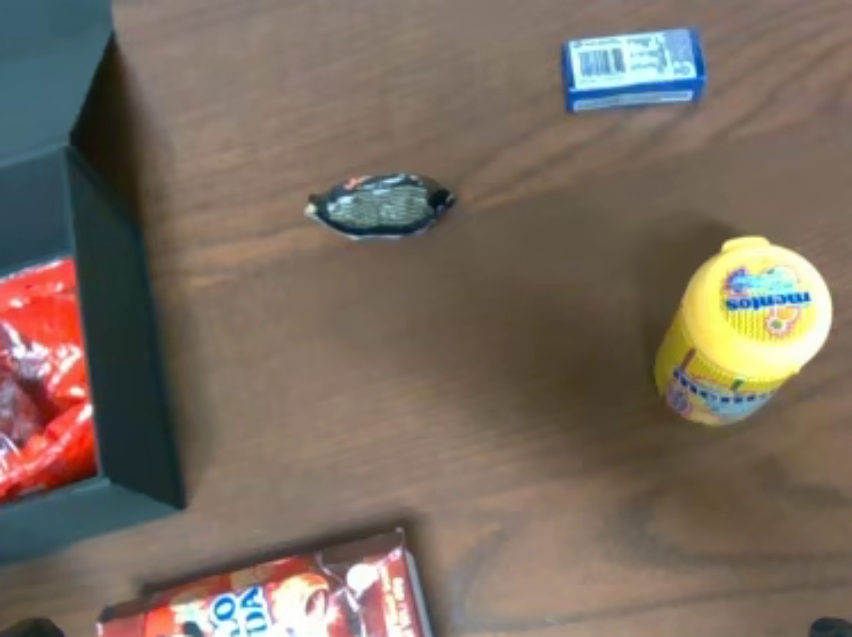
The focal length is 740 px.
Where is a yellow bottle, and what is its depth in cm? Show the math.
Pixel: (752, 320)
Edges: (690, 284), (785, 379)
Span in pixels = √((785 - 690)² + (379 - 284)²) = 134 px
True span ≈ 5.4 cm
Depth = focal length × true span / span in pixels = 740 × 5.4 / 134 = 29.8 cm
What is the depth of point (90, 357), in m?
0.33
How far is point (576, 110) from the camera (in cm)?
43.8
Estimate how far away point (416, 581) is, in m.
0.33
